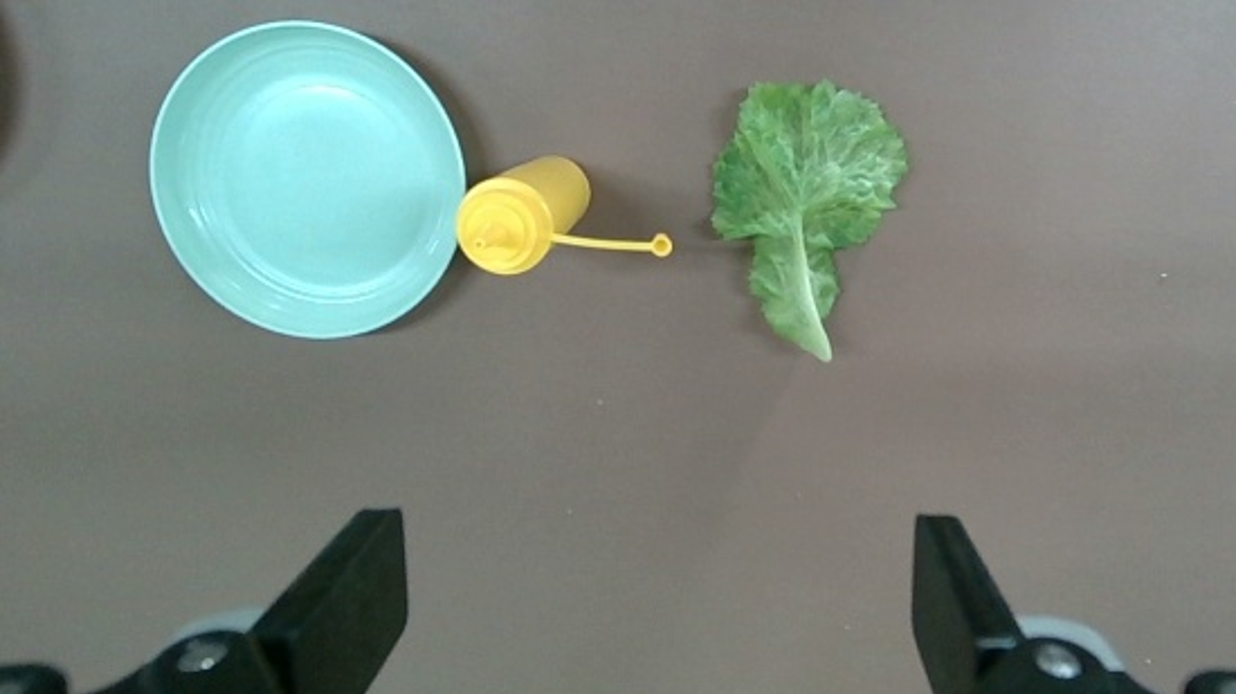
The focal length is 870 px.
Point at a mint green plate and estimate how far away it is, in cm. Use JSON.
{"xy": [306, 165], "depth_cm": 55.6}
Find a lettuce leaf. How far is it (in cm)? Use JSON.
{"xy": [812, 165], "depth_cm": 54.0}
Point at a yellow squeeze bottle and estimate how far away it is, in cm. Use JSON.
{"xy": [522, 214], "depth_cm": 41.4}
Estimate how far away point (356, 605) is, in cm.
13.0
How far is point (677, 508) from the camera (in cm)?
59.6
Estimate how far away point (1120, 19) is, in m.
0.54
